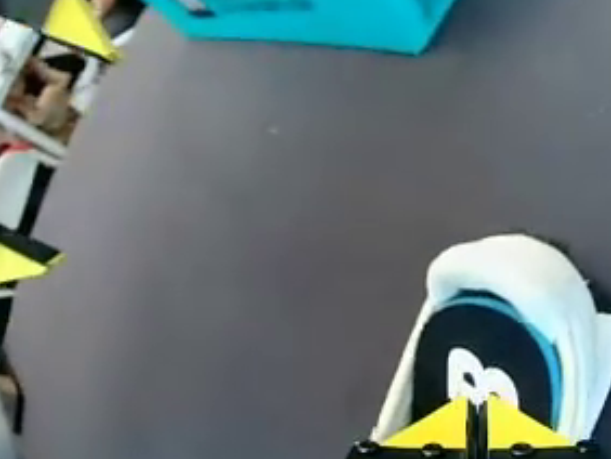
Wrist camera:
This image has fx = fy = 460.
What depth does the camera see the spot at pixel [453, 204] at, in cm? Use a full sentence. The range from the camera to the spot at pixel [453, 204] is 26.7 cm.
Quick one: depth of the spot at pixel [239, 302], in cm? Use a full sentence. The z-distance from the camera to the spot at pixel [239, 302] is 34.5 cm.
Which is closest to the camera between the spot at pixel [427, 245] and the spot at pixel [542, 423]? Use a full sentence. Of the spot at pixel [427, 245] and the spot at pixel [542, 423], the lower depth value goes to the spot at pixel [542, 423].
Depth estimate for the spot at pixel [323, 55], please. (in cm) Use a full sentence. The distance from the camera to the spot at pixel [323, 55] is 38.2 cm.
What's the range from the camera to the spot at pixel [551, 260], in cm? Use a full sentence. From the viewpoint of this photo, the spot at pixel [551, 260] is 13.8 cm away.
